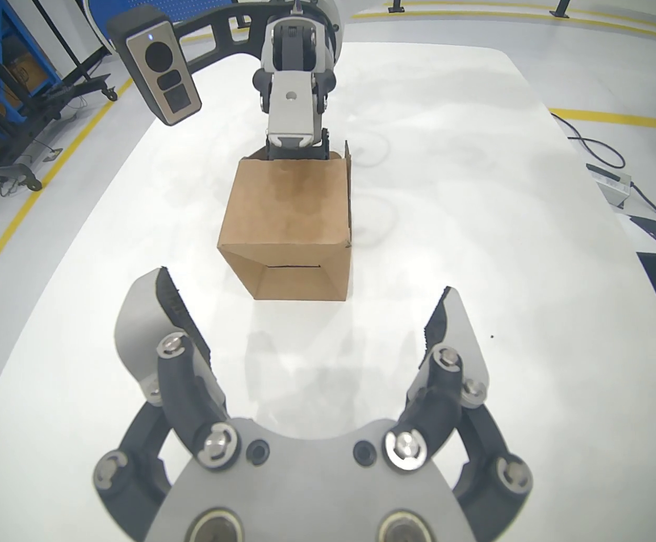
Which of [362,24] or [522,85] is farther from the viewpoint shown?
[362,24]

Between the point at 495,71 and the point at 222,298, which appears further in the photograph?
the point at 495,71

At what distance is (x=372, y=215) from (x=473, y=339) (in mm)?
189

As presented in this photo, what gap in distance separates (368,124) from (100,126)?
2246 millimetres

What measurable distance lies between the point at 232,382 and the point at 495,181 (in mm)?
337

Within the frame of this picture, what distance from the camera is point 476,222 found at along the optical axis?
25.7cm

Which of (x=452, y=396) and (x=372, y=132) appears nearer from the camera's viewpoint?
(x=452, y=396)

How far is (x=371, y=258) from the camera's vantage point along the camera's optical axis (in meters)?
0.237

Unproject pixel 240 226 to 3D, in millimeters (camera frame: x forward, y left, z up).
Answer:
(153, 54, 28)

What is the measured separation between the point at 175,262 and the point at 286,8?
229 millimetres

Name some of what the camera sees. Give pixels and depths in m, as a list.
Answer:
- thin slit [293,266]: 0.170 m

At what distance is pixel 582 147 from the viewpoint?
1.199 metres

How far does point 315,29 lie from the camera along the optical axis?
0.153 m

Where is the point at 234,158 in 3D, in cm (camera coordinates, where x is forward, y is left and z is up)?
(31.6, 12.0, 14.5)

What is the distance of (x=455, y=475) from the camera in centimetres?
15.2

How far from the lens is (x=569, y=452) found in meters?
0.156

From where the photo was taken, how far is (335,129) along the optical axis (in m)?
0.340

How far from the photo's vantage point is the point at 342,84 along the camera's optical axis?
0.399 meters
